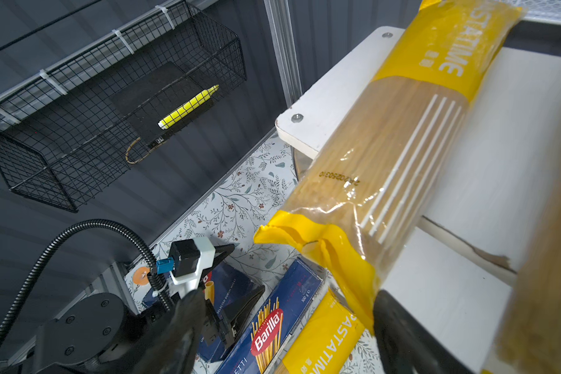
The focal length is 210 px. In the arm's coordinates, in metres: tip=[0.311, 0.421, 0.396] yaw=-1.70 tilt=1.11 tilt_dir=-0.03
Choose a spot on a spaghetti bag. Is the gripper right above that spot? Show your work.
Spaghetti bag: at (352, 208)
Spot straight below the gripper: (325, 335)
Gap right in the image ≈ 0.037 m
Gap up in the image ≈ 0.042 m
Image right, in the arm's axes = (cos(yaw), sin(yaw)) = (cos(-1.70), sin(-1.70)) = (-0.129, -0.992)
Image up, in the arm's axes = (-sin(yaw), cos(yaw)) = (0.992, -0.129)
Move = gap right × image right + gap up × image up = 0.037 × (-0.129, -0.992) + 0.042 × (0.992, -0.129) = (0.037, -0.042) m
New position = tip + move = (0.311, 0.421) + (0.037, -0.042) = (0.348, 0.379) m
Length of the move = √(0.037² + (-0.042)²) = 0.056 m
Lined up (within 0.02 m)? 0.056 ≥ 0.02, so no
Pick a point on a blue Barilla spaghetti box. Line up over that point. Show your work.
Blue Barilla spaghetti box: at (273, 325)
Spot straight below the gripper: (325, 335)
Gap right in the image ≈ -0.095 m
Gap up in the image ≈ 0.016 m
Image right, in the arm's axes = (cos(yaw), sin(yaw)) = (cos(-1.70), sin(-1.70)) = (-0.129, -0.992)
Image up, in the arm's axes = (-sin(yaw), cos(yaw)) = (0.992, -0.129)
Move = gap right × image right + gap up × image up = -0.095 × (-0.129, -0.992) + 0.016 × (0.992, -0.129) = (0.028, 0.092) m
New position = tip + move = (0.311, 0.421) + (0.028, 0.092) = (0.339, 0.513) m
Length of the move = √(0.028² + 0.092²) = 0.096 m
Already lined up (within 0.02 m)? 0.096 ≥ 0.02, so no
